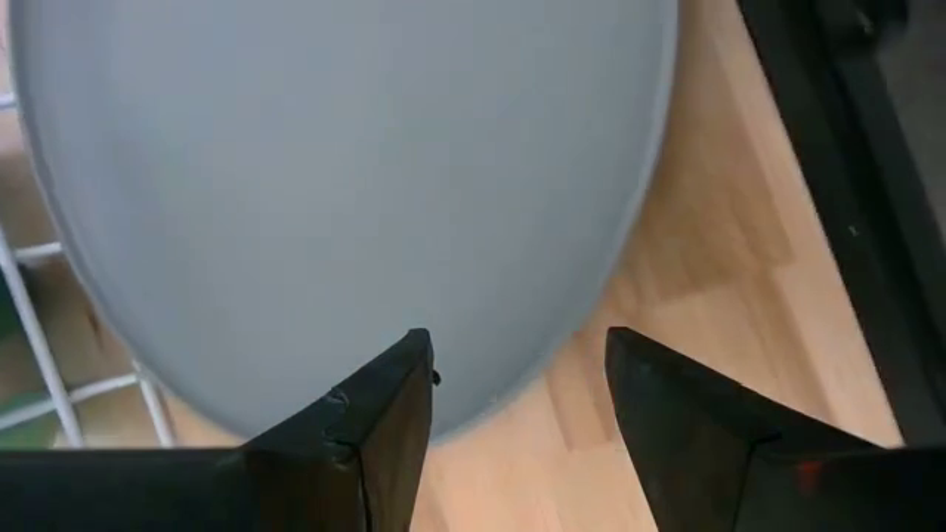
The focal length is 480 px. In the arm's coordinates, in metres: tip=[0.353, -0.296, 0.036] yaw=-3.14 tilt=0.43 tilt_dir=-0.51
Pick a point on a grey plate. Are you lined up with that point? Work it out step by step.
Grey plate: pixel (343, 172)
Where the gripper would land: (554, 321)
Offset right in the image ~ -0.074 m
Offset up in the image ~ 0.045 m
Image right, in the arm's axes = (cos(yaw), sin(yaw)) = (cos(-3.14), sin(-3.14)) = (-1.000, -0.002)
Image up, in the arm's axes = (-sin(yaw), cos(yaw)) = (0.002, -1.000)
Move = offset right * image right + offset up * image up = -0.074 * (-1.000, -0.002) + 0.045 * (0.002, -1.000) = (0.074, -0.045) m
Goal = tip + move = (0.353, -0.296) + (0.074, -0.045) = (0.427, -0.341) m
Distance to move = sqrt(0.074**2 + (-0.045)**2) = 0.087 m
Lined up (within 0.02 m)? 0.087 >= 0.02, so no
